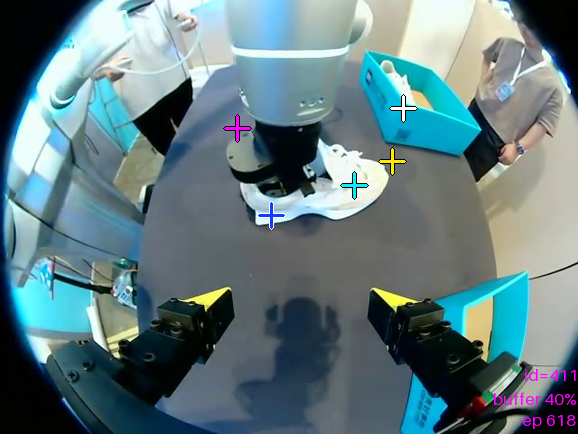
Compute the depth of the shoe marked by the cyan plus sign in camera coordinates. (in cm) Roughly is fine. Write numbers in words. thirty-two centimetres
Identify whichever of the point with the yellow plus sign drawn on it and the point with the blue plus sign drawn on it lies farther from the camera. the point with the yellow plus sign drawn on it
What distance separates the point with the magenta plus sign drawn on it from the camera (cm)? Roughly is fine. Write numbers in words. forty-seven centimetres
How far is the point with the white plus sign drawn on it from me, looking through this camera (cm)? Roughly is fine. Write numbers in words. thirty-three centimetres
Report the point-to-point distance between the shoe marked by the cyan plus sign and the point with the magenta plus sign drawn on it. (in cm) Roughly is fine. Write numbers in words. thirty-seven centimetres
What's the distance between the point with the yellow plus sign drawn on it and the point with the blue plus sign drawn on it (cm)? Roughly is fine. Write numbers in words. thirty-two centimetres
